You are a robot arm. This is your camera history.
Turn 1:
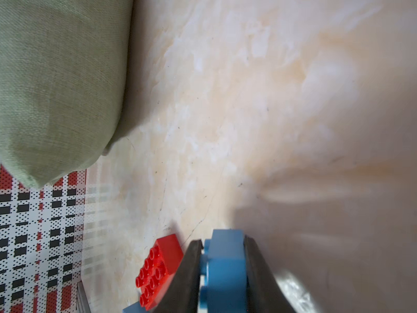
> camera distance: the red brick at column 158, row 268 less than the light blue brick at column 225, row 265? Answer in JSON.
{"value": false}
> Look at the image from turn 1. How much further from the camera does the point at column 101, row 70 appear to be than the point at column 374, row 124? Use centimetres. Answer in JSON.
{"value_cm": 13.4}
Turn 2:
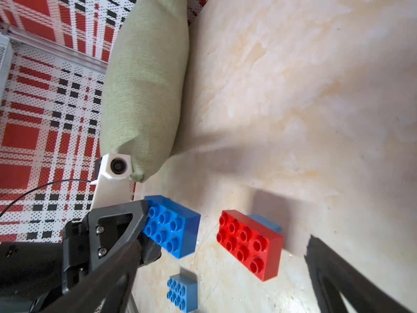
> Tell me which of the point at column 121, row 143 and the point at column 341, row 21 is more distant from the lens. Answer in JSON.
{"value": "point at column 121, row 143"}
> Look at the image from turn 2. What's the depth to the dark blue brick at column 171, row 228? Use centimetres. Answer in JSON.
{"value_cm": 14.7}
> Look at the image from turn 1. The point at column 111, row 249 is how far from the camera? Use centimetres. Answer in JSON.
{"value_cm": 34.6}
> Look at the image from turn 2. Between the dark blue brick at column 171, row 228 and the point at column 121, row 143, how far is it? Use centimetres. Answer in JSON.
{"value_cm": 19.0}
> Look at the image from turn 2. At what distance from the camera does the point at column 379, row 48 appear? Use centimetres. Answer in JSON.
{"value_cm": 12.1}
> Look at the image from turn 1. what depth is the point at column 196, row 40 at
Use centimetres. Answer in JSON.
{"value_cm": 16.3}
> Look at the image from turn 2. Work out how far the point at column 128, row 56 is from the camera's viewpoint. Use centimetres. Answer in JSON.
{"value_cm": 31.5}
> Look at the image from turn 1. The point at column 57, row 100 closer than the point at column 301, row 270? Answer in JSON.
{"value": false}
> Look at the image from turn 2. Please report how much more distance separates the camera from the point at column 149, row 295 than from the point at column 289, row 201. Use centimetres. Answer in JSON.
{"value_cm": 27.1}
